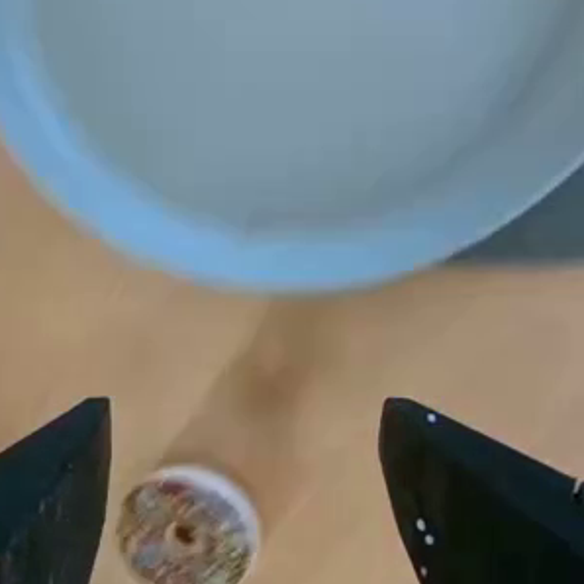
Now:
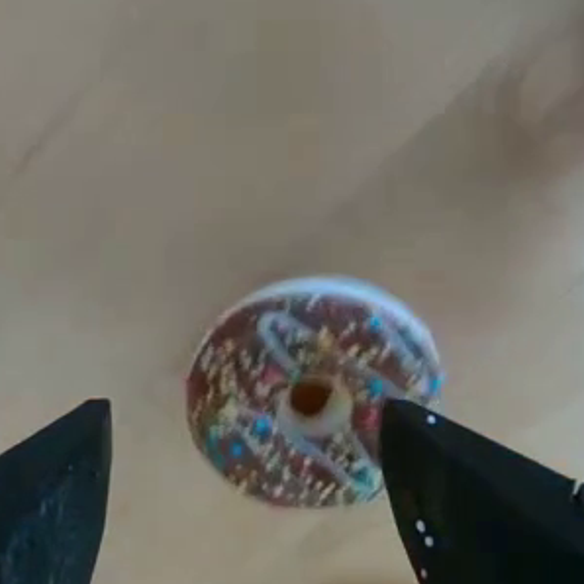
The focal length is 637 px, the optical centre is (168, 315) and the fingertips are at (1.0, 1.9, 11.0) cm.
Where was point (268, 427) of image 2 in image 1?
[158, 550]
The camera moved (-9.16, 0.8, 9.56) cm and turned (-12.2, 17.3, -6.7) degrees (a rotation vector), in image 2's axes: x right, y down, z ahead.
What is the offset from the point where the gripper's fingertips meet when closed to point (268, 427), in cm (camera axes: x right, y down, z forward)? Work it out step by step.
Match in image 1: (158, 550)
Lens distortion: small
Corrected for the turn = (158, 550) rotated by (12.2, -17.3, 6.7) degrees = (-56, 399)
Shift in x = -56 − 268 = -324 px
Pixels from centre = -56 − 168 = -224 px
Depth = (focal length × move right − pixels from centre × move ahead) / shift = (637 × (-9.16) − (-224) × 9.56) / (-324) = (-5834.92 − (-2141.44)) / (-324) = -3693.48 / (-324) = 11.4 cm
Right of the camera = (x − centre x) × depth / focal length = (268 − 168) × 11.4 / 637 = 1.8 cm
Down from the camera = (y − centre y) × depth / focal length = (427 − 315) × 11.4 / 637 = 2.0 cm
From the fingertips = (right, down, depth) − fingertips = (1.8, 2.0, 11.4) − (1.0, 1.9, 11.0) = (0.8, 0.1, 0.4) cm
Would closing now pinch that exact spot? yes
